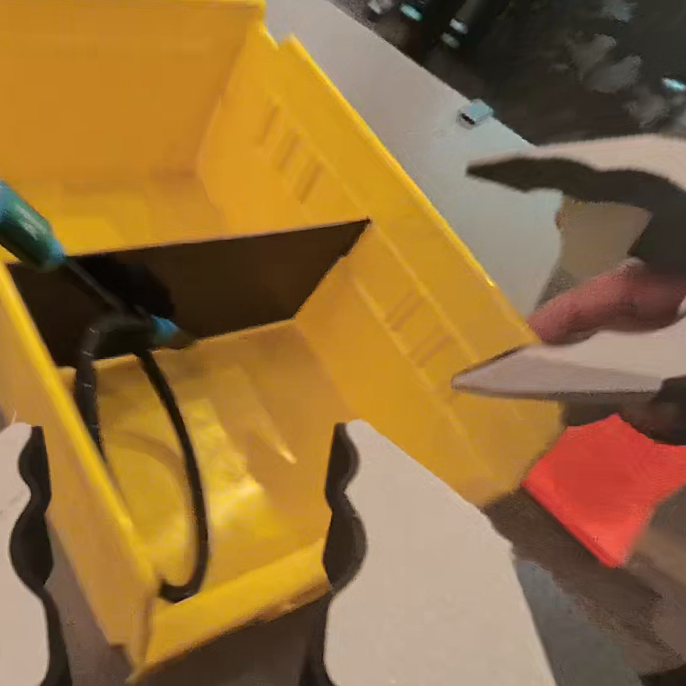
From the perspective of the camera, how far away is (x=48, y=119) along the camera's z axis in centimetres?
34.1

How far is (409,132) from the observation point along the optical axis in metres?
0.619

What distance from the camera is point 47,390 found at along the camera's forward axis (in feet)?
0.582

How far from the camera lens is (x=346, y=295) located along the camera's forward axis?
0.370 m

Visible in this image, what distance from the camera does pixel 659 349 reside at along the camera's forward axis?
24.8cm

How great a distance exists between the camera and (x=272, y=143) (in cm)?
39.1

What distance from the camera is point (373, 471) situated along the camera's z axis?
110 mm

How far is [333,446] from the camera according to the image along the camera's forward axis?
0.397 feet

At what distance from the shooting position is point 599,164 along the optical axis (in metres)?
0.296
